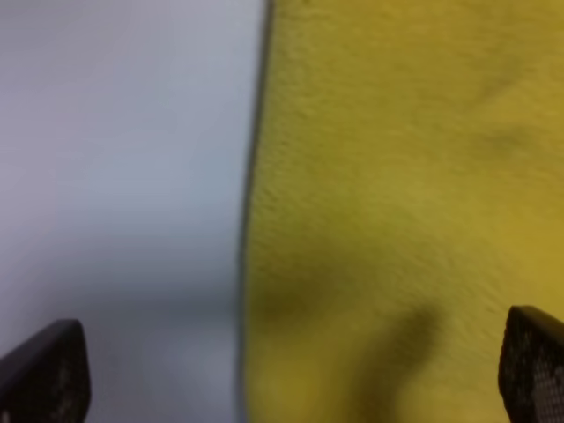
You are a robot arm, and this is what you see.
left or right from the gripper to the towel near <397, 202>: right
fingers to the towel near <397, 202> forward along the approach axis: 0.04 m
